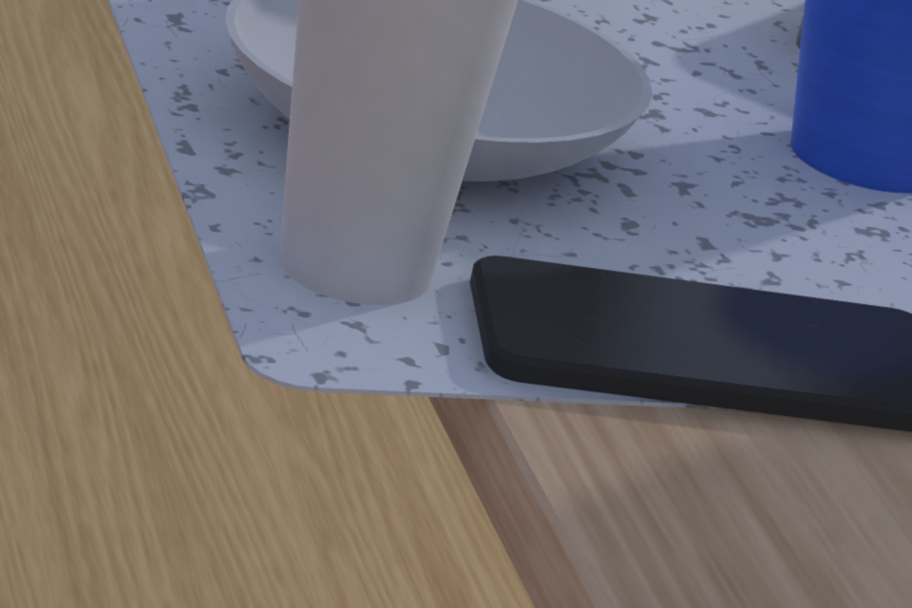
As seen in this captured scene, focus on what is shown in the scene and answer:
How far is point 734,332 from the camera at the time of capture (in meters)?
0.874

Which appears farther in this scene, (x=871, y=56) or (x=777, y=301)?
(x=871, y=56)

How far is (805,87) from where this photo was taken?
3.350 feet

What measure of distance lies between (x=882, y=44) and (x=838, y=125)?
1.45 inches

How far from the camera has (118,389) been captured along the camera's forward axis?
2.454 m

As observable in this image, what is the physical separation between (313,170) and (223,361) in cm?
169.6

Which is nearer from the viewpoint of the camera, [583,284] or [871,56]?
[583,284]

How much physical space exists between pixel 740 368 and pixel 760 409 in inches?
0.59

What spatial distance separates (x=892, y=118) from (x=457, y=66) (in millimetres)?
231

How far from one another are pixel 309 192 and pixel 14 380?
1.618 m

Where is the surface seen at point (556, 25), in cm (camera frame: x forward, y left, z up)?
(102.4, -3.5, 9.8)

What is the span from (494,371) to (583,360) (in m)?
0.026

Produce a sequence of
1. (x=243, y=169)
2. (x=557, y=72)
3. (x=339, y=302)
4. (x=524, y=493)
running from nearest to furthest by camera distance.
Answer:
(x=524, y=493), (x=339, y=302), (x=243, y=169), (x=557, y=72)

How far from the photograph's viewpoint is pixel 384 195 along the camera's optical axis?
844 mm

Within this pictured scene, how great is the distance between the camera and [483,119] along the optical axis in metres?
0.999

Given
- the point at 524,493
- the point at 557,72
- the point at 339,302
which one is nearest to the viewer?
the point at 524,493

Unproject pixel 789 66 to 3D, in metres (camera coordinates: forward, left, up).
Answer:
(1.115, -0.128, 0.091)

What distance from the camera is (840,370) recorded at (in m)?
0.864

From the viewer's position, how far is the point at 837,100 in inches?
39.67

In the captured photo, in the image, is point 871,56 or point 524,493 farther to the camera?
point 871,56

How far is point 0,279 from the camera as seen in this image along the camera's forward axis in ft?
8.506

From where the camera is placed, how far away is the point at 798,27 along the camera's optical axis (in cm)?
115.8

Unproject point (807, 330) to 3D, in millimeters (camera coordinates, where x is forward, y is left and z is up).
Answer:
(885, -107, -8)
